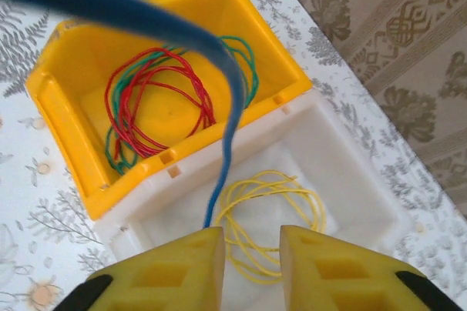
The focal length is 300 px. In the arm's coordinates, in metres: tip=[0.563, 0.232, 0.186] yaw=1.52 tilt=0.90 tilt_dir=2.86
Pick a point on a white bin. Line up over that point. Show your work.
White bin: at (347, 172)
Spot straight below the gripper: (193, 256)
Offset right in the image ≈ 0.104 m
Offset up in the image ≈ 0.055 m
Image right, in the arm's axes = (cos(yaw), sin(yaw)) = (cos(1.52), sin(1.52)) = (0.051, 0.999)
Image up, in the arm's axes = (-sin(yaw), cos(yaw)) = (-0.999, 0.051)
Move = offset right * image right + offset up * image up = 0.104 * (0.051, 0.999) + 0.055 * (-0.999, 0.051) = (-0.050, 0.107) m
New position = tip + move = (0.563, 0.232) + (-0.050, 0.107) = (0.513, 0.339) m
Distance to move = sqrt((-0.050)^2 + 0.107^2) = 0.118 m
Already lined up (within 0.02 m)? 0.118 >= 0.02, so no
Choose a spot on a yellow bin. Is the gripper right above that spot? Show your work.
Yellow bin: at (58, 95)
Spot straight below the gripper: (193, 256)
Offset right in the image ≈ -0.109 m
Offset up in the image ≈ 0.106 m
Image right, in the arm's axes = (cos(yaw), sin(yaw)) = (cos(1.52), sin(1.52)) = (0.051, 0.999)
Image up, in the arm's axes = (-sin(yaw), cos(yaw)) = (-0.999, 0.051)
Move = offset right * image right + offset up * image up = -0.109 * (0.051, 0.999) + 0.106 * (-0.999, 0.051) = (-0.111, -0.103) m
New position = tip + move = (0.563, 0.232) + (-0.111, -0.103) = (0.452, 0.129) m
Distance to move = sqrt((-0.111)^2 + (-0.103)^2) = 0.151 m
Lined up (within 0.02 m)? 0.151 >= 0.02, so no
